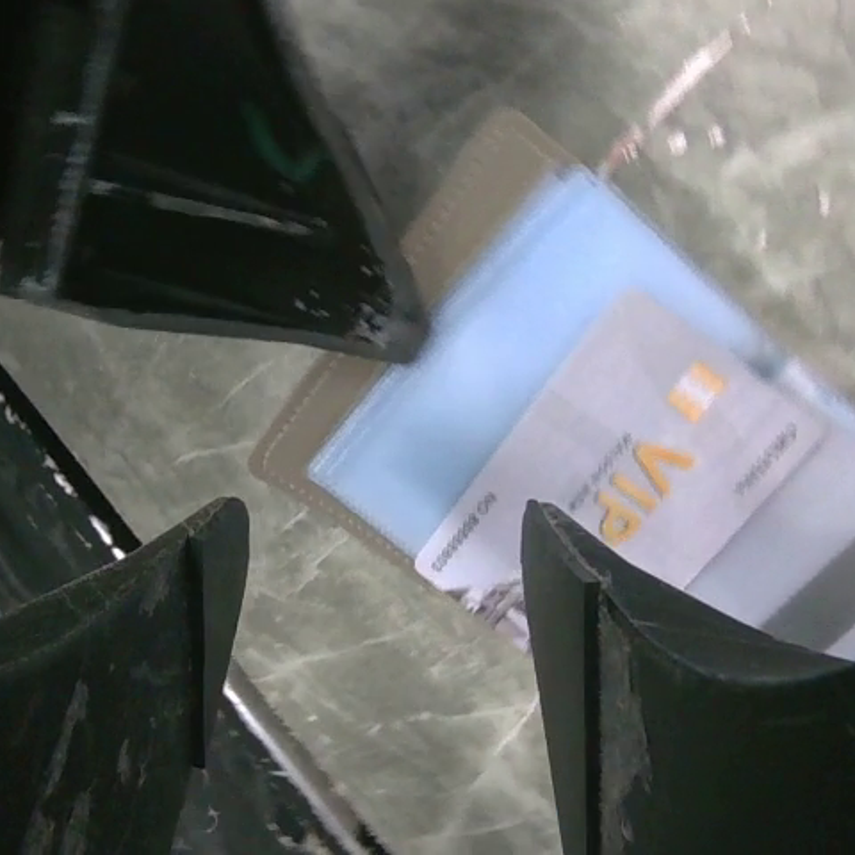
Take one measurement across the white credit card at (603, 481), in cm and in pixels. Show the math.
Actual size ≈ 5.4 cm
Endpoints: (520, 418), (707, 561)
Apparent size = √((707 − 520)² + (561 − 418)²) = 235 px
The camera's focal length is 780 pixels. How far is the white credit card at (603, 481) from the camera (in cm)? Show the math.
Distance from the camera = focal length × actual size / apparent size = 780 × 5.4 / 235 = 17.9 cm
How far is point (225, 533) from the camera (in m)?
0.136
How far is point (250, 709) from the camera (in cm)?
24.3
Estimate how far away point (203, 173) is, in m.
0.140
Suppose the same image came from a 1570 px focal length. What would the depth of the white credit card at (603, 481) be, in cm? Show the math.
Distance from the camera = focal length × actual size / apparent size = 1570 × 5.4 / 235 = 36.1 cm
